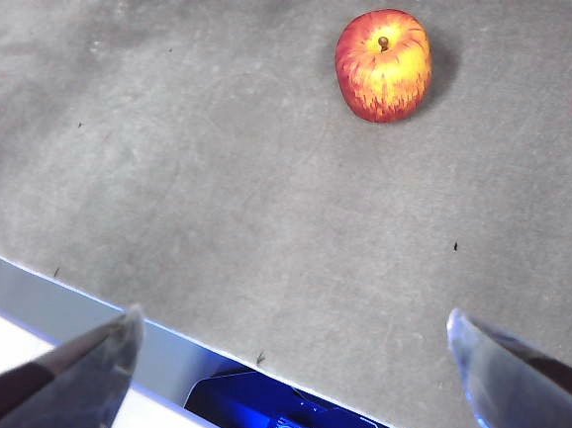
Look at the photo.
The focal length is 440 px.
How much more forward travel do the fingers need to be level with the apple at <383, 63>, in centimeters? 21.0 cm
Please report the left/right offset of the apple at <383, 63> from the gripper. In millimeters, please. 57 mm right
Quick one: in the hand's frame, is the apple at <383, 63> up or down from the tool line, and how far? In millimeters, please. 72 mm up
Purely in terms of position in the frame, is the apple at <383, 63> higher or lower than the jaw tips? higher
